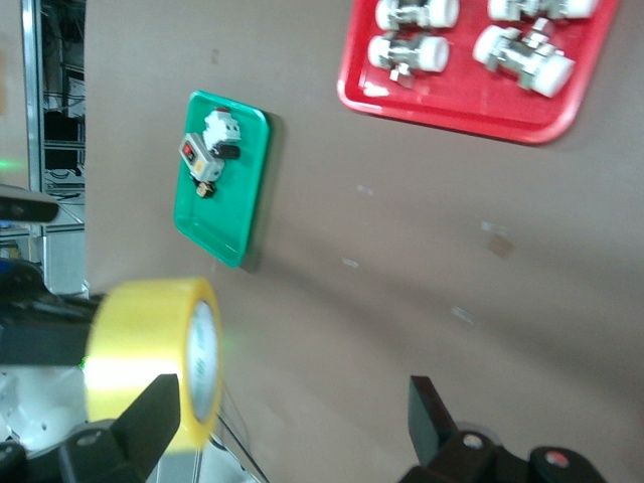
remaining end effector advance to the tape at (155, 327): 3.9 centimeters.
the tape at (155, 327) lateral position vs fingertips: Left 7.6 centimeters.
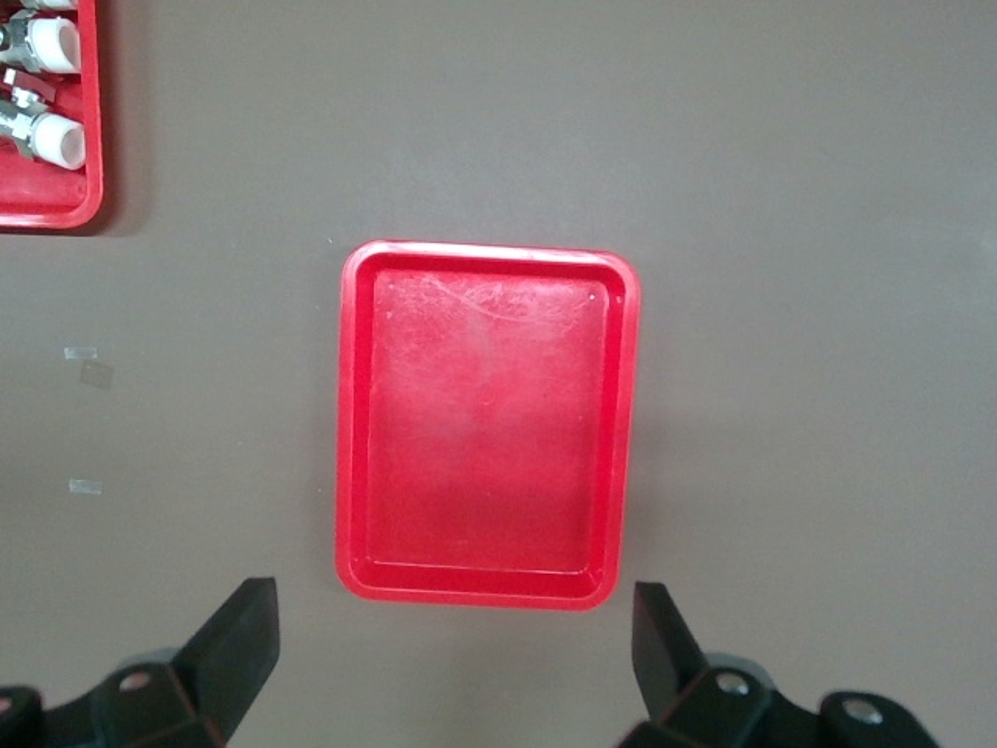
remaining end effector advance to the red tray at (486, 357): 41.0 centimeters.
